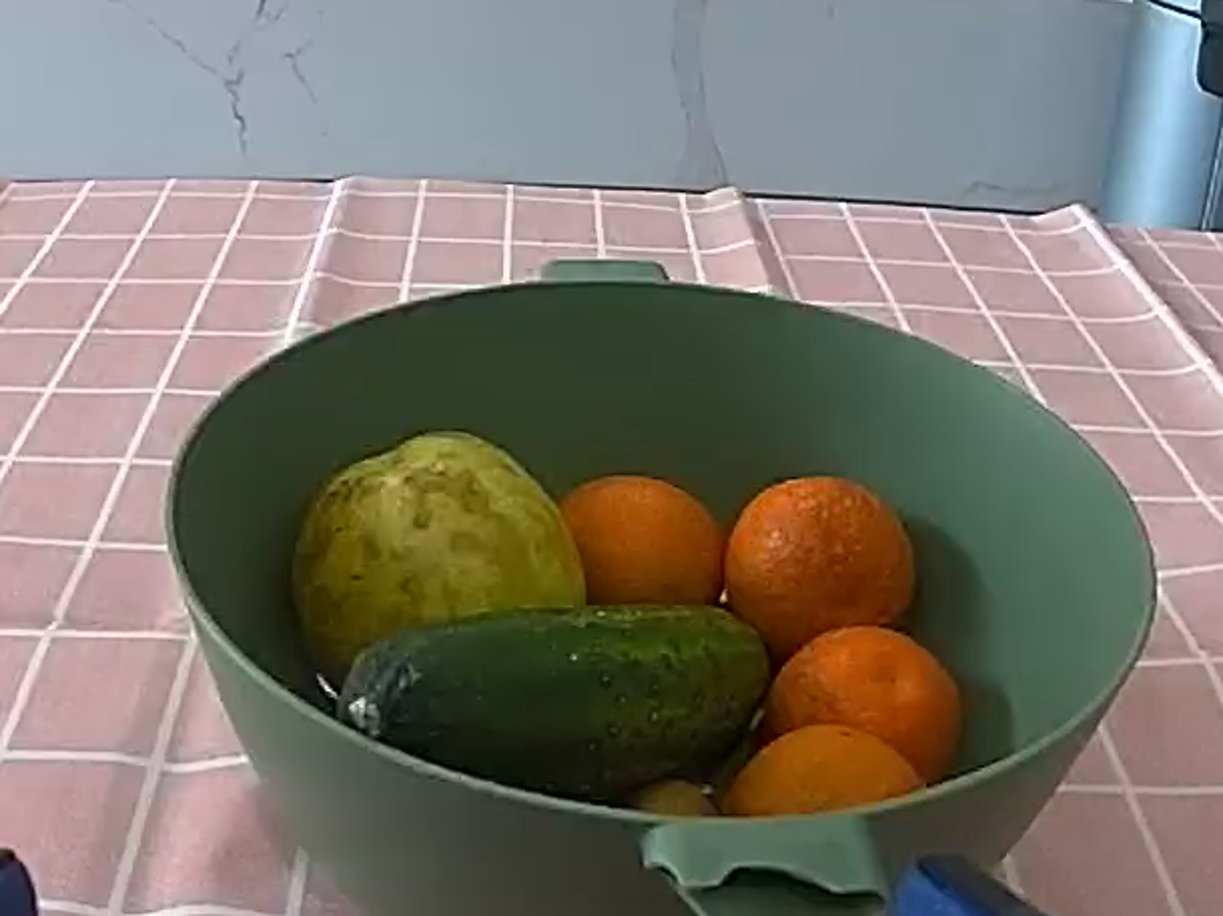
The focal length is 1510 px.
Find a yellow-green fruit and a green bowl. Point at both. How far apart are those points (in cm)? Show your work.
Yellow-green fruit: at (436, 548), depth ≈ 30.9 cm
Green bowl: at (1057, 548), depth ≈ 31.0 cm
Gap across the image ≈ 13.5 cm
Depth gap = 31.0 - 30.9 = 0.1 cm
Straight-line distance = √(gap across the image² + depth gap²) = √(13.5² + 0.1²) = 13.5 cm
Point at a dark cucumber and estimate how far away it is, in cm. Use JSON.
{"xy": [566, 698], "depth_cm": 25.1}
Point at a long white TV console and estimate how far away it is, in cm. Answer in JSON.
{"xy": [195, 47], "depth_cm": 176.1}
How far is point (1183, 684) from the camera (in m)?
0.363
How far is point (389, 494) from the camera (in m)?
0.313
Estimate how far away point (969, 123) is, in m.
1.777
